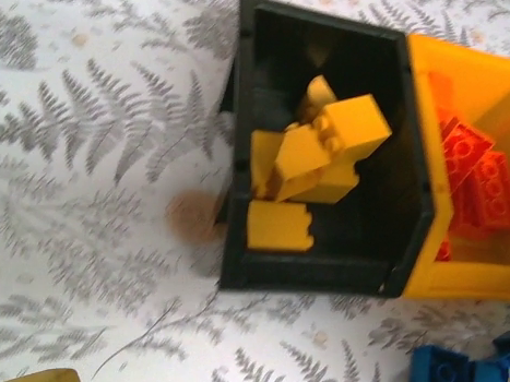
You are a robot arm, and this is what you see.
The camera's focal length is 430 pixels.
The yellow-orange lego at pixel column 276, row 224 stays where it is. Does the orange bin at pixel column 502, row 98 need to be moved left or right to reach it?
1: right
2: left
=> 2
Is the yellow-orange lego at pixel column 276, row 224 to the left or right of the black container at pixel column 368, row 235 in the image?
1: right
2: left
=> 2
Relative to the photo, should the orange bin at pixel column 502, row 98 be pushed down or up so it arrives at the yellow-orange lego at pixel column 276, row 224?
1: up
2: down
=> 2
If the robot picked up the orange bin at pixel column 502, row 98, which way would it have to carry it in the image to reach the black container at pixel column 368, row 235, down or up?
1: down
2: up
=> 1
